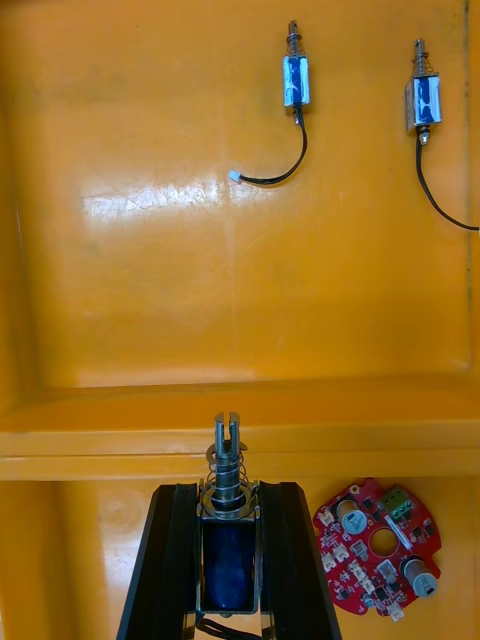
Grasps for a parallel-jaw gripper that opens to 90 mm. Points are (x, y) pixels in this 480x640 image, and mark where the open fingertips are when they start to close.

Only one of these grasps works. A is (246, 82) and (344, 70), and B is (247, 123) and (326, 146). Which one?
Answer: A

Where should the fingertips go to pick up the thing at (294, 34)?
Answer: [[265, 79], [324, 74]]

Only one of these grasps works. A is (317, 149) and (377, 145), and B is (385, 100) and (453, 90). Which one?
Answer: B

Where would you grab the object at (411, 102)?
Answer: [[387, 98], [451, 91]]

